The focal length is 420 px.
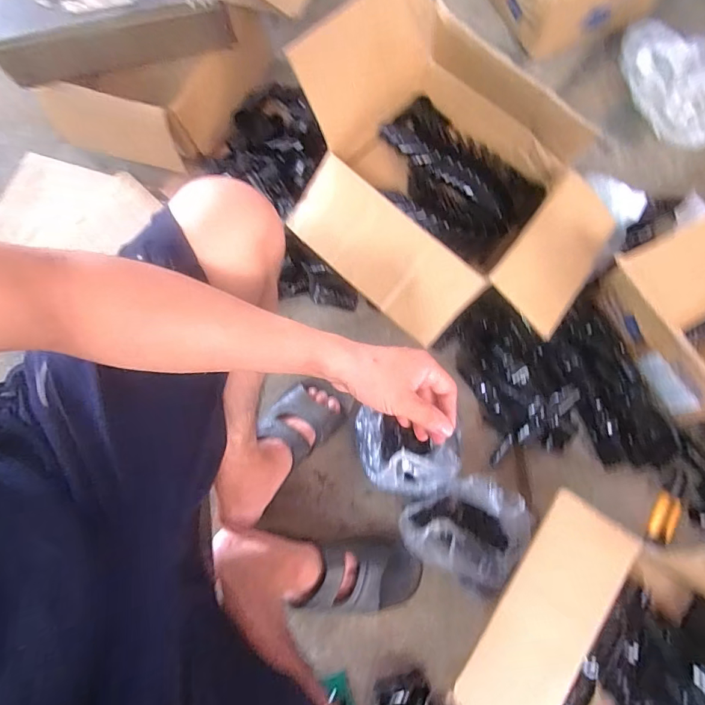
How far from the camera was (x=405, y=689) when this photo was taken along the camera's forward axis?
647mm

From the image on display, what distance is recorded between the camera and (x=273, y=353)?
0.403 meters

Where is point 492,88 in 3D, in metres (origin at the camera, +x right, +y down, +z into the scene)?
(0.230, -0.431, 0.660)

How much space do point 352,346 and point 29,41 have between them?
2.619ft

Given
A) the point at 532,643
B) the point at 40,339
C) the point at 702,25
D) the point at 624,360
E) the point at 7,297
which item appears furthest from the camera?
the point at 702,25

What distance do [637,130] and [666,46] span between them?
0.549ft

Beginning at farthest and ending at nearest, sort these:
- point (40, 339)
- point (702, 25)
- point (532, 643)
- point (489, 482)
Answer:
1. point (702, 25)
2. point (489, 482)
3. point (532, 643)
4. point (40, 339)

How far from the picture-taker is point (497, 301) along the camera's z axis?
2.447 ft

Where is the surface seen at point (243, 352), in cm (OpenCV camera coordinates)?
(-9.9, -0.1, 40.2)

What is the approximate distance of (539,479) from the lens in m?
0.720

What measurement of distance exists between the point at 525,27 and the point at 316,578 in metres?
1.214

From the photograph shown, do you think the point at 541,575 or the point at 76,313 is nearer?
the point at 76,313

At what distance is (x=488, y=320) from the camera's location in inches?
28.98

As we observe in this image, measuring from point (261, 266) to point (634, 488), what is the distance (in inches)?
28.00

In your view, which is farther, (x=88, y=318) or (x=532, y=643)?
(x=532, y=643)

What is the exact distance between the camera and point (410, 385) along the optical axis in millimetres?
412

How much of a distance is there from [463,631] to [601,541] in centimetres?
26.8

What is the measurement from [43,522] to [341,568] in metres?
0.416

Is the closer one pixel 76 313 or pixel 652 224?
pixel 76 313

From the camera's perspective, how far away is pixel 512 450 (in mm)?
727

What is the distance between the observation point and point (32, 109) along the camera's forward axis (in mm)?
904

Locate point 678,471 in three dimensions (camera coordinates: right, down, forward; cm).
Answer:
(57.9, 20.9, 72.2)

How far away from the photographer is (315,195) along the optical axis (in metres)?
0.651
